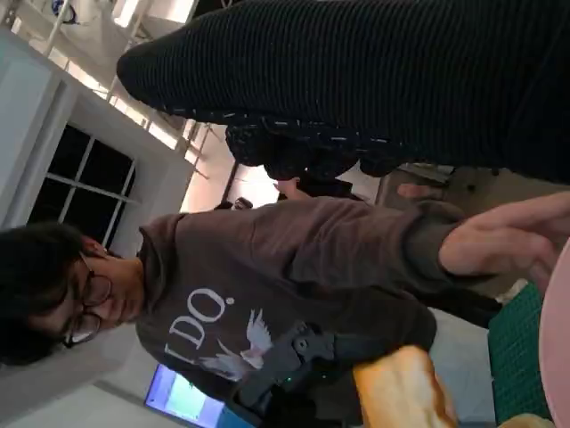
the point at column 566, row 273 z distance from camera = 25.9 cm
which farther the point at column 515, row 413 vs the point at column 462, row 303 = The point at column 462, row 303
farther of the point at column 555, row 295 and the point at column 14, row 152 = The point at column 14, row 152
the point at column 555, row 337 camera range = 25.8 cm
